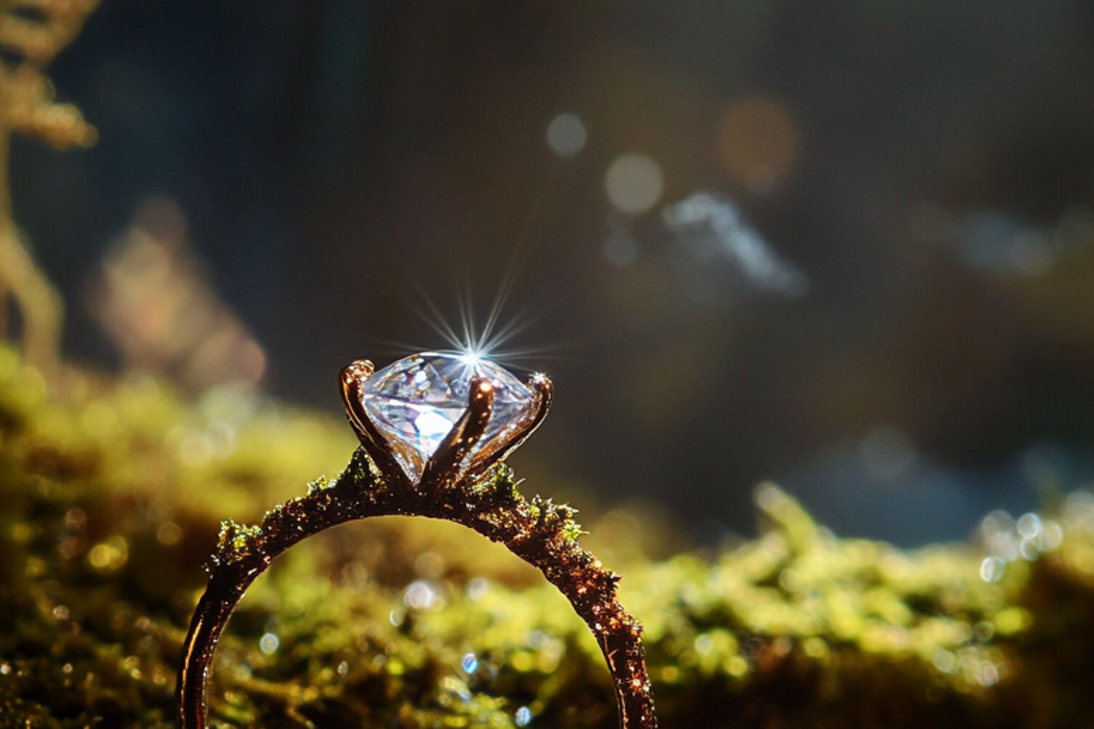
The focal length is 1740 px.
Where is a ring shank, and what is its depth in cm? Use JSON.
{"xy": [482, 521], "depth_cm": 7.8}
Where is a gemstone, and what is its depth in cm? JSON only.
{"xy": [438, 403], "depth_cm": 7.7}
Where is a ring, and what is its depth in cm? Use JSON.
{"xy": [447, 483], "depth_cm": 7.7}
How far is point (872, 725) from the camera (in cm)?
9.6
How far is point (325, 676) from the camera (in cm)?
8.8
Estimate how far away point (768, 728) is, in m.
0.095
